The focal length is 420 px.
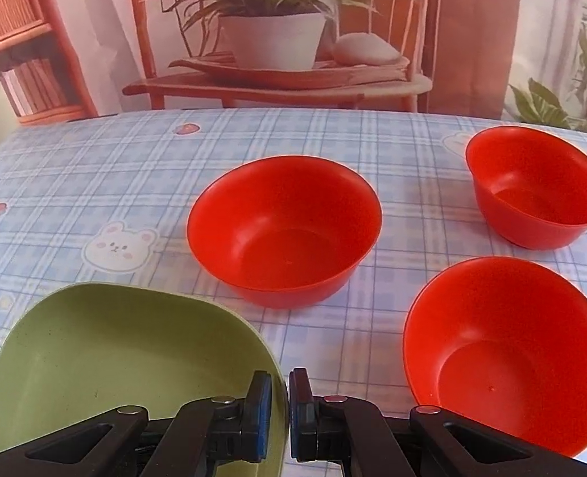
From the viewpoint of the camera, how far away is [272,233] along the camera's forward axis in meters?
0.31

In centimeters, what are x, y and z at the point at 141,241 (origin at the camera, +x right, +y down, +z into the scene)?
(-12.1, 0.1, 32.6)

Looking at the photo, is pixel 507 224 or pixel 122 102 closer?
pixel 507 224

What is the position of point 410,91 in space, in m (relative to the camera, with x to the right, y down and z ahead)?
(0.170, -0.215, 0.580)

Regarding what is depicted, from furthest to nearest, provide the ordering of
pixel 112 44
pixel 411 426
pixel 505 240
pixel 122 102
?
1. pixel 122 102
2. pixel 112 44
3. pixel 505 240
4. pixel 411 426

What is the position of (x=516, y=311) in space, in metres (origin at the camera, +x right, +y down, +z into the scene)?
(0.130, 0.040, 0.222)

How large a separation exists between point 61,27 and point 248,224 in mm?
523

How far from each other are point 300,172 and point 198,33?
381mm

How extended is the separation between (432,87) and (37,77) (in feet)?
2.12

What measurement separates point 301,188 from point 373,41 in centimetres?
34.5

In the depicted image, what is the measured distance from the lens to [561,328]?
0.20m

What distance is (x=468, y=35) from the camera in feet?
1.63

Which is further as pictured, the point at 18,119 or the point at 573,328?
the point at 18,119

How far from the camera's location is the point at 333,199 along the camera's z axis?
0.948 ft

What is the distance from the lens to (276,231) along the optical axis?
31.0 centimetres

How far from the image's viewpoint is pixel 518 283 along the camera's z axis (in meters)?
0.22

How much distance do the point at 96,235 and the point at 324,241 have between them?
193mm

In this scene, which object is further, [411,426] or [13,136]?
[13,136]

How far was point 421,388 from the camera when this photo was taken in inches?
7.85

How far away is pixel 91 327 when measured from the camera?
197mm

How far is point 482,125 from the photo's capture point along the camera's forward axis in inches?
16.31

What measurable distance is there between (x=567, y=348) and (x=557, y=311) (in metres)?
0.02

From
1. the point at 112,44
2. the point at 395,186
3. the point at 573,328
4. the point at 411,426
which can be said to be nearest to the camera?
the point at 411,426
